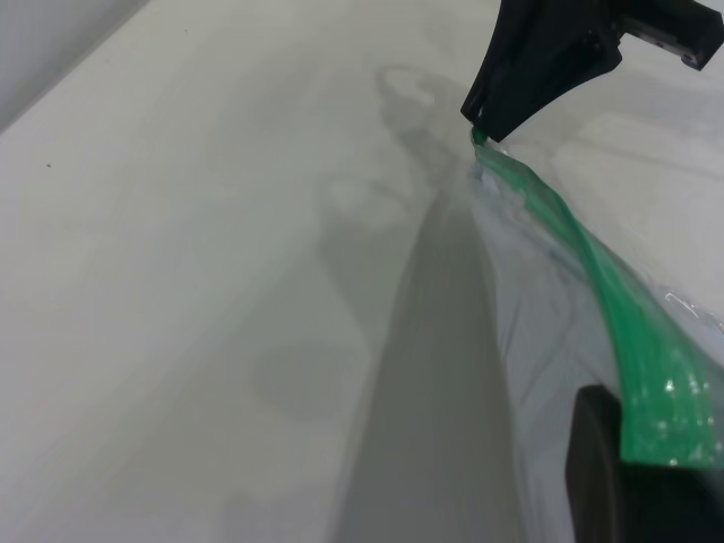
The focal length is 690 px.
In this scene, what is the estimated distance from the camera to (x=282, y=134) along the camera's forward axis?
0.452 meters

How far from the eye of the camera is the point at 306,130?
1.502ft

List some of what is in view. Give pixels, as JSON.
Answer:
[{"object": "green zipper", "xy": [479, 136]}]

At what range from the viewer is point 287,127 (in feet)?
1.494
